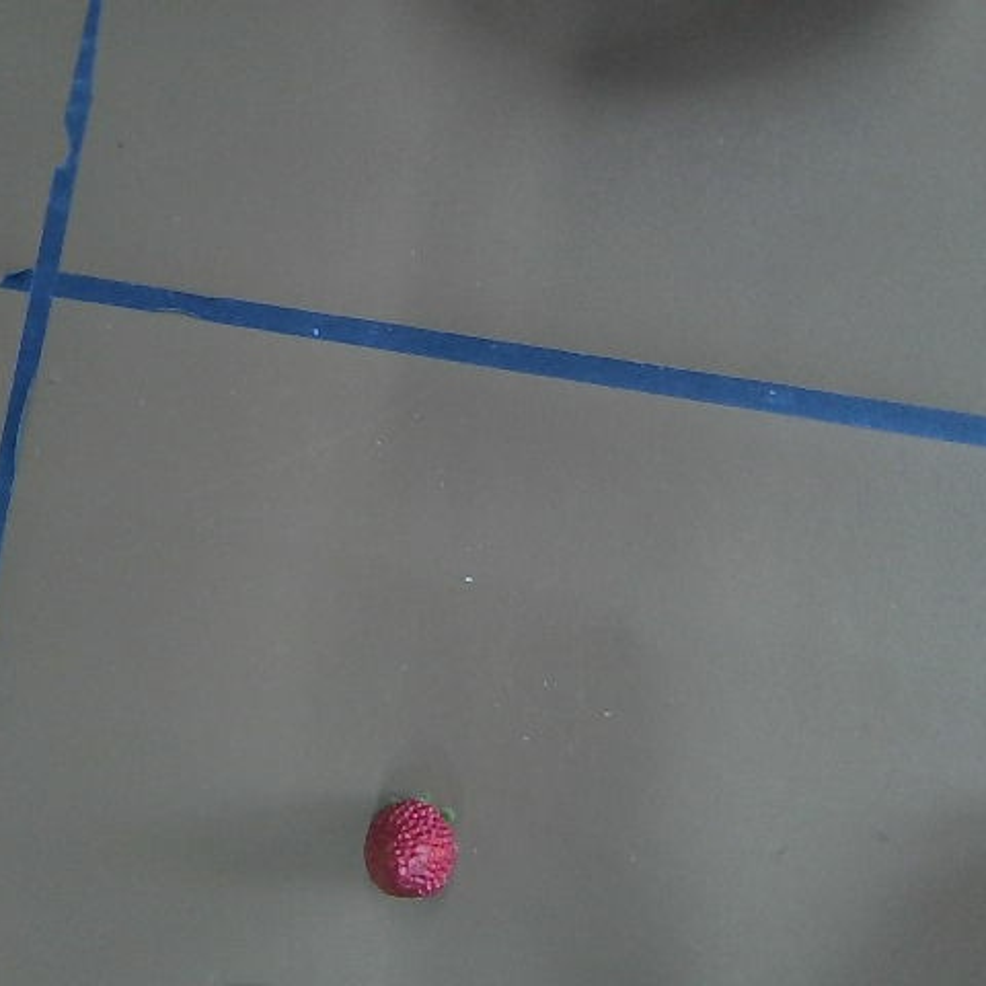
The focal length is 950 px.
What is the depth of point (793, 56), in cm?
32.8
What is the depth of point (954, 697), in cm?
31.1
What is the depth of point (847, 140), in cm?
32.4
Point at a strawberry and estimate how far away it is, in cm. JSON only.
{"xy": [409, 851], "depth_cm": 31.0}
